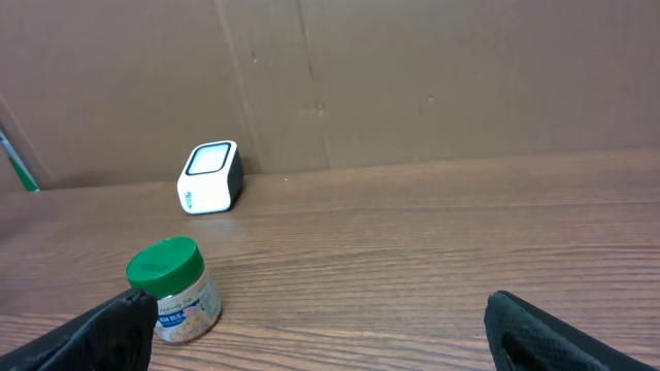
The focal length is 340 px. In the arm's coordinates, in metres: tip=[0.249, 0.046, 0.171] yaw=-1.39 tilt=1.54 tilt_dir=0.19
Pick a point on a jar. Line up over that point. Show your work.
Jar: pixel (166, 269)
Where the gripper would land: below the picture
Offset right in the picture: about -0.165 m
Offset up in the picture: about 0.161 m
Picture right, in the arm's axes = (cos(yaw), sin(yaw)) = (cos(-1.39), sin(-1.39)) = (0.180, -0.984)
Picture up, in the arm's axes = (-sin(yaw), cos(yaw)) = (0.984, 0.180)
Move = offset right * picture right + offset up * picture up = -0.165 * (0.180, -0.984) + 0.161 * (0.984, 0.180) = (0.129, 0.191) m
New position = tip + move = (0.249, 0.046) + (0.129, 0.191) = (0.378, 0.237) m
Distance to move = sqrt(0.129^2 + 0.191^2) = 0.230 m
Lined up before the move (within 0.02 m)? 0.230 >= 0.02, so no
